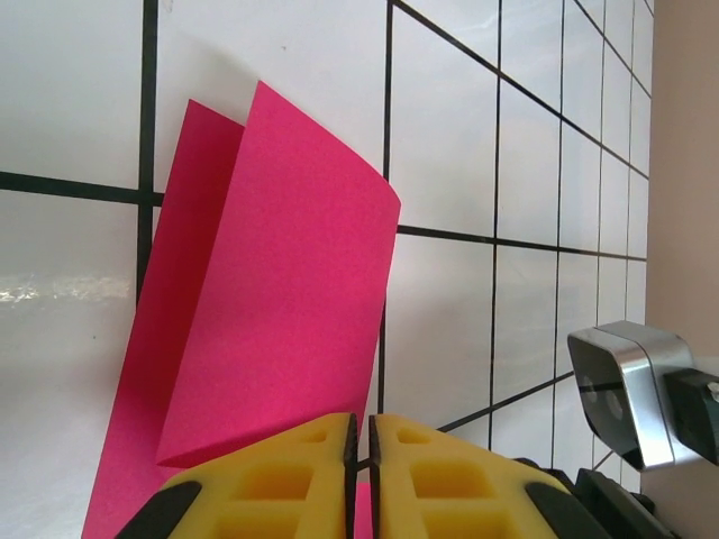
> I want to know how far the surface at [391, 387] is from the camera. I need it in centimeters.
19.8
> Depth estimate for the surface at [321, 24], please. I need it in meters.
0.164
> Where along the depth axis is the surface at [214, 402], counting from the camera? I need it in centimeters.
13.4
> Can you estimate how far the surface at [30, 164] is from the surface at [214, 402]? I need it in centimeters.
7.9
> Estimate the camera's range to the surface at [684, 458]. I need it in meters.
0.135
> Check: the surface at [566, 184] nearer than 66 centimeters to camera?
Yep
